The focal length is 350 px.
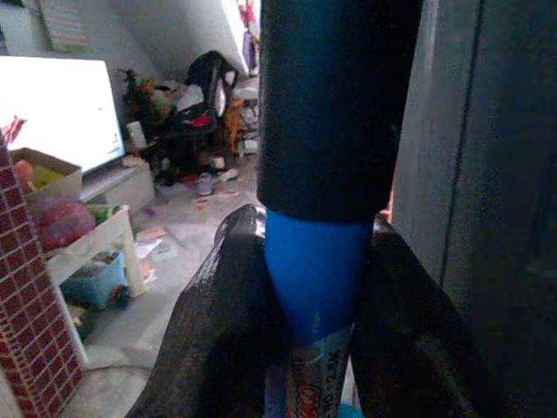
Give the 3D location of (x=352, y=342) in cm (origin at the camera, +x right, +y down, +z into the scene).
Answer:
(1.5, 2.8, 7.2)

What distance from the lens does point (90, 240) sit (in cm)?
113.7

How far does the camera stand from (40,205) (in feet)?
3.403

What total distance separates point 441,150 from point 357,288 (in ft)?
1.809

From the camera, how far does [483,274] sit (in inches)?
21.93

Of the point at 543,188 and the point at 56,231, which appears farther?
the point at 56,231

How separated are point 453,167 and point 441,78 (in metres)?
0.136

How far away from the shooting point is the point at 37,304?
2.927 ft

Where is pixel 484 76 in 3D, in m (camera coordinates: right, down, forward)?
(0.285, -0.177, 0.488)

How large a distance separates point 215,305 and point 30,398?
110.9cm

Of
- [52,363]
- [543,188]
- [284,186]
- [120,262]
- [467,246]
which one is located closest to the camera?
[284,186]

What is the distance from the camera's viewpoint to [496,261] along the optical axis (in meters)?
0.535

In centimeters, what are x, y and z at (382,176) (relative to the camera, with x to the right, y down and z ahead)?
(1.8, -0.5, 6.1)

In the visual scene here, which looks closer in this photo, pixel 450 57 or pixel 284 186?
pixel 284 186

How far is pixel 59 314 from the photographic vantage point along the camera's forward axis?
96.1 centimetres

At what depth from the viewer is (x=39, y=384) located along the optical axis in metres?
0.887

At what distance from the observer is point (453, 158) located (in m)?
0.545

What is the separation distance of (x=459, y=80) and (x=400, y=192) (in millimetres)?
194

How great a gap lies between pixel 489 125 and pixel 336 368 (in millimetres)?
532

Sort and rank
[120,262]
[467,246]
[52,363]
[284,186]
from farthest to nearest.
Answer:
[120,262], [52,363], [467,246], [284,186]

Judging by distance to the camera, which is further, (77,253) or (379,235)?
(77,253)

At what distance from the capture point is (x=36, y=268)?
894mm
